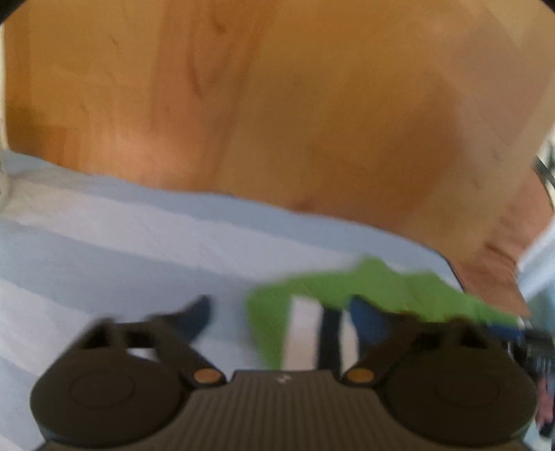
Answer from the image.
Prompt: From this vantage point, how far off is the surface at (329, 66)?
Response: 0.179 metres

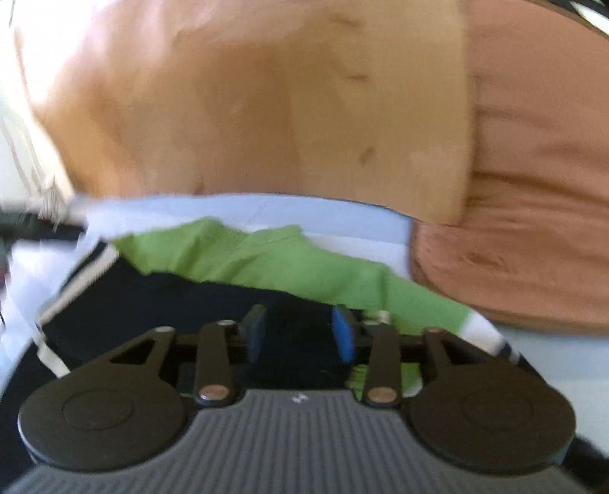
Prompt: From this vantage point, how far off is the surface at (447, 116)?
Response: 0.227 metres

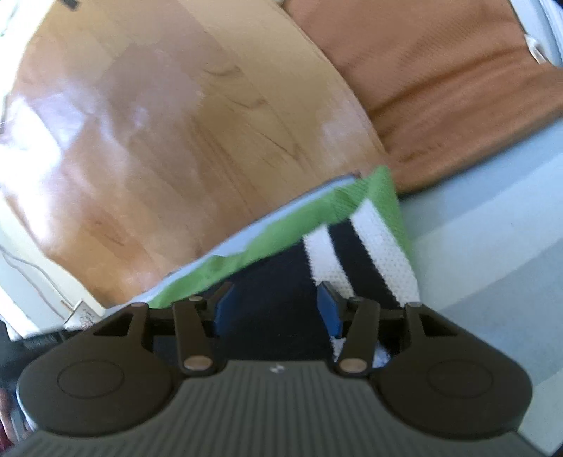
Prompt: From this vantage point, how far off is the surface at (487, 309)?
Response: 0.094 metres

